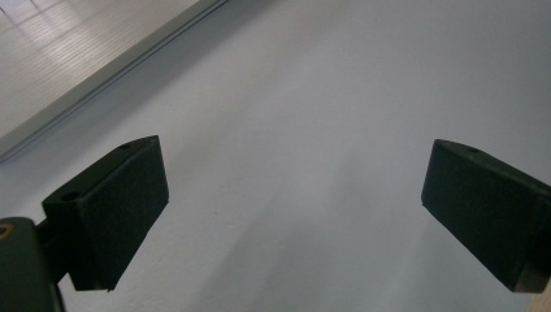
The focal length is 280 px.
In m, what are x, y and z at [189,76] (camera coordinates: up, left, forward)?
(0.059, 0.064, 0.207)

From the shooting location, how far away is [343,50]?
20.7 cm

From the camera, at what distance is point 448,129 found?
164 millimetres

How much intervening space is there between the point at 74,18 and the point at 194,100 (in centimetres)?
14.6

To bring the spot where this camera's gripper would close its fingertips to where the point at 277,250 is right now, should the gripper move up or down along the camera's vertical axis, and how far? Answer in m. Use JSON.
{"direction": "down", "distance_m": 0.043}

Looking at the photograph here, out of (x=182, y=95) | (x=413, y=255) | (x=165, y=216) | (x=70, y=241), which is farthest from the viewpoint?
(x=182, y=95)

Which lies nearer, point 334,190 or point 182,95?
point 334,190

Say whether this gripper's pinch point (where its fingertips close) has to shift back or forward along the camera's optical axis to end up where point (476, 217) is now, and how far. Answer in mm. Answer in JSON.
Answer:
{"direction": "back", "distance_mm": 39}

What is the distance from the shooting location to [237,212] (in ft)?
0.483

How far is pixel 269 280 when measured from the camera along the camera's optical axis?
0.421 feet

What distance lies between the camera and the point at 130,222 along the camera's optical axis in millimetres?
79

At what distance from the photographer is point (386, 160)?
156 millimetres

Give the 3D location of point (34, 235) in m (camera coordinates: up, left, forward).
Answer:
(-0.017, 0.053, 0.061)

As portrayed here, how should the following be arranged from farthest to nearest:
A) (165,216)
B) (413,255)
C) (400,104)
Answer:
(400,104) > (165,216) > (413,255)

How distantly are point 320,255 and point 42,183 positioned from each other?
16.7cm

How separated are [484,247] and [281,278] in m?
0.083

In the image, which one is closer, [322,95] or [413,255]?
[413,255]

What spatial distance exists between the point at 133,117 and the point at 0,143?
77 millimetres

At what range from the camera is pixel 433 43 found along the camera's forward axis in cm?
20.3

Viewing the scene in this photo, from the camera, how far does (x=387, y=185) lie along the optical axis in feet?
0.487

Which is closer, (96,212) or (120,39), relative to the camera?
(96,212)

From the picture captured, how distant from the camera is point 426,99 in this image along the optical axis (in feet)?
0.580

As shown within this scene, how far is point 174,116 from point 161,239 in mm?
82

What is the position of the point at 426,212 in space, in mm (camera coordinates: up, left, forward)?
(-28, -75, 139)

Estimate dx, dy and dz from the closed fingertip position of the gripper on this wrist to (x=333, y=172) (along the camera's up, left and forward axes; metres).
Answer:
(-0.007, -0.022, 0.043)

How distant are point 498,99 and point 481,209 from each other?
0.141 meters

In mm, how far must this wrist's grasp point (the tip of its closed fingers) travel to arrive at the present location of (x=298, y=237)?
46
